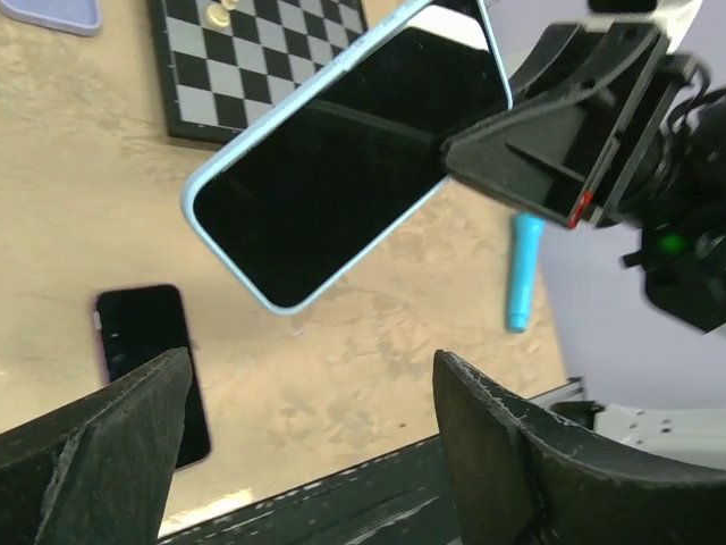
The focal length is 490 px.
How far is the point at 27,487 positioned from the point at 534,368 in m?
0.80

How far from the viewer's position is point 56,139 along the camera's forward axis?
369 millimetres

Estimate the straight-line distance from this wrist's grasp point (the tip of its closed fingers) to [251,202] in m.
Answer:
0.07

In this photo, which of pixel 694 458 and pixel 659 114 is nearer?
pixel 659 114

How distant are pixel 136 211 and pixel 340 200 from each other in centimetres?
27.0

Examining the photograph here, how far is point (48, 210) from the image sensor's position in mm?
352

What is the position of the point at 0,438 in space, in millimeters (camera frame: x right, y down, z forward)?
(-61, 28, 77)

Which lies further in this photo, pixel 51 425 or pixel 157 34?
pixel 157 34

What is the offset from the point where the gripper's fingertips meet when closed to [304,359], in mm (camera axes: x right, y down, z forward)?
(-43, 61, 335)

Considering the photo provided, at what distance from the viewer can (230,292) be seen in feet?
1.45

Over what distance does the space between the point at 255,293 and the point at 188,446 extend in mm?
237

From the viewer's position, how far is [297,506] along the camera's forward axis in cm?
43.2

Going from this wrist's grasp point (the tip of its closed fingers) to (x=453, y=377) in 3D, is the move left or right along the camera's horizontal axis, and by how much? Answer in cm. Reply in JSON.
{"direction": "right", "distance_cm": 3.8}

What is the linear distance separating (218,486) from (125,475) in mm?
330

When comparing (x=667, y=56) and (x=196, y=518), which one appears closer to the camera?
(x=667, y=56)

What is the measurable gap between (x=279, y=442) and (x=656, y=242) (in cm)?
33.9

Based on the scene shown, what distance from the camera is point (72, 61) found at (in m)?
0.39

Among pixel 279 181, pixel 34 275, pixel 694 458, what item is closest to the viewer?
pixel 279 181

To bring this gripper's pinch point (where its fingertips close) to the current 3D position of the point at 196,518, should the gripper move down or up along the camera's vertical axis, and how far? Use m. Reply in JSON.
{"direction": "down", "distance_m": 0.167}

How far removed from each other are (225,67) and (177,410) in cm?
43.3

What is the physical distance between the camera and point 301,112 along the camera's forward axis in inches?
7.03

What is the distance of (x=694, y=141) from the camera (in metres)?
0.28

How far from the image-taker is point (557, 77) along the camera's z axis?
253mm

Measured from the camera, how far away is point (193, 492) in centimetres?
37.4

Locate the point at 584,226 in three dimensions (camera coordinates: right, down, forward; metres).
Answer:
(0.379, -0.079, 0.854)

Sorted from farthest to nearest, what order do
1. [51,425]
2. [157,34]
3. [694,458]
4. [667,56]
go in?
[694,458] → [157,34] → [667,56] → [51,425]

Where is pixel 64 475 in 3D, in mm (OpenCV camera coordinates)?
(-48, 32, 74)
